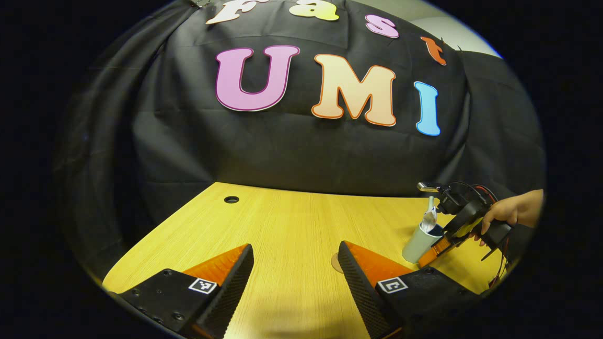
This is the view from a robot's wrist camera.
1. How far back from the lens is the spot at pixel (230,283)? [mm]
around 73 mm
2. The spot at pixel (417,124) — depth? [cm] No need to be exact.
around 57 cm
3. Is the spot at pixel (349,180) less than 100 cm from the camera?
yes
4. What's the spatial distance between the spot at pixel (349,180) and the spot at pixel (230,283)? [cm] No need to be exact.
around 63 cm
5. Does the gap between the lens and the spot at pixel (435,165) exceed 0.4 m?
yes
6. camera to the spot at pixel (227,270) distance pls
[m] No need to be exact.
around 0.09 m
